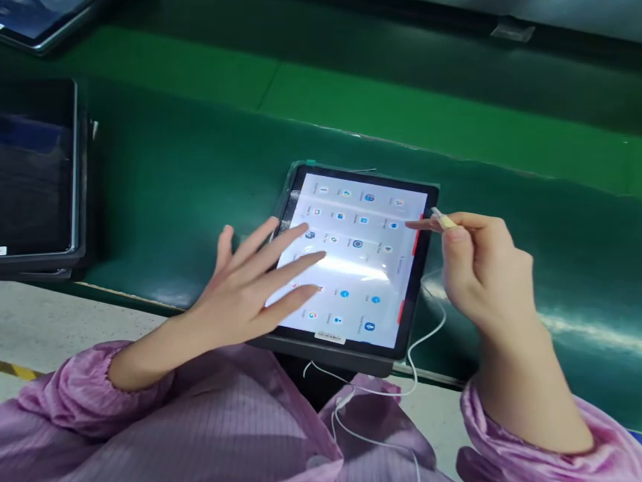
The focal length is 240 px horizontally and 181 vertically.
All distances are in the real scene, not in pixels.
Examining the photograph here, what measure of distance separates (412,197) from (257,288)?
220 mm

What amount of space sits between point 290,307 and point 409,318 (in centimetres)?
14.5

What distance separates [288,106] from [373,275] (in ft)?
1.033

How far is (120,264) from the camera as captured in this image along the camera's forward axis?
23.2 centimetres

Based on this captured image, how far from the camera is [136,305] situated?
232 mm

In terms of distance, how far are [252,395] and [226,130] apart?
0.386m

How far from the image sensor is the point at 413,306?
0.276 metres

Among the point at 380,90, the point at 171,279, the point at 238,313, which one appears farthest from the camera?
the point at 380,90

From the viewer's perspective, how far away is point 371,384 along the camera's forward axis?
37.2cm

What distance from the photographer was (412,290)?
27.7cm

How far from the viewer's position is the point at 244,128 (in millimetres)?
287

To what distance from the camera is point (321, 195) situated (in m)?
0.268

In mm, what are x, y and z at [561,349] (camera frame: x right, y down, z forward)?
(264, 166, 357)

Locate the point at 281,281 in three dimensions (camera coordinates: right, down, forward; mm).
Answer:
(-32, 43, 184)

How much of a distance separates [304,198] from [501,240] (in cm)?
16.6

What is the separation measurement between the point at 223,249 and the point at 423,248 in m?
0.210

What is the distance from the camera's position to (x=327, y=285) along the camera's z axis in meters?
0.256

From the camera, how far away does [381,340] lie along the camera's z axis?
26.1 cm

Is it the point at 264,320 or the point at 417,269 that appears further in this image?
the point at 417,269

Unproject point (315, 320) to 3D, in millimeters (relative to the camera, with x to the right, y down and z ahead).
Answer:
(-8, 108, 248)

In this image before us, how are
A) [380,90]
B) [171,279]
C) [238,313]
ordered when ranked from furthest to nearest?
[380,90], [171,279], [238,313]
